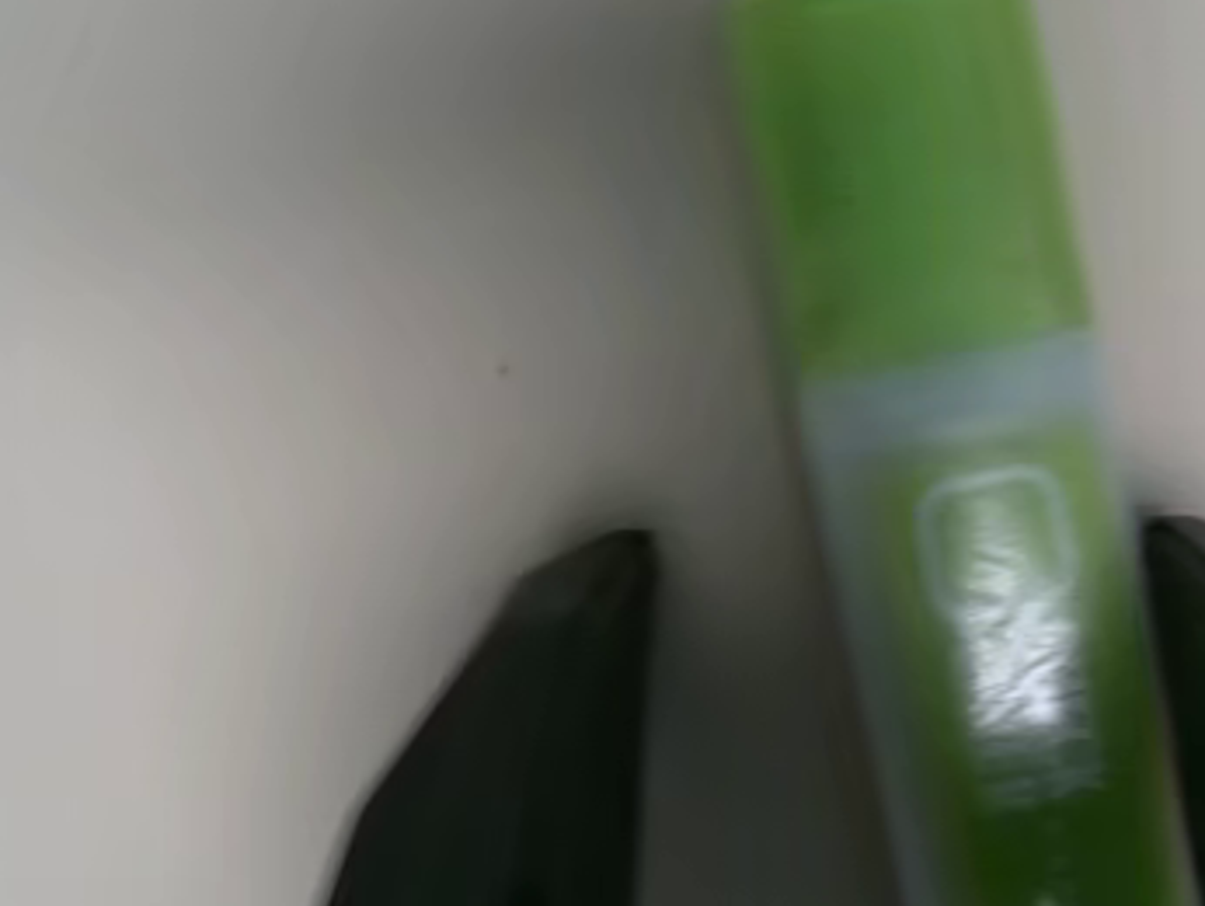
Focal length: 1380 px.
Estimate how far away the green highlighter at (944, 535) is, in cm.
10.3
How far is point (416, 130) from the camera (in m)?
0.113
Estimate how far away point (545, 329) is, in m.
0.114
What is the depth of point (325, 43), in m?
0.113
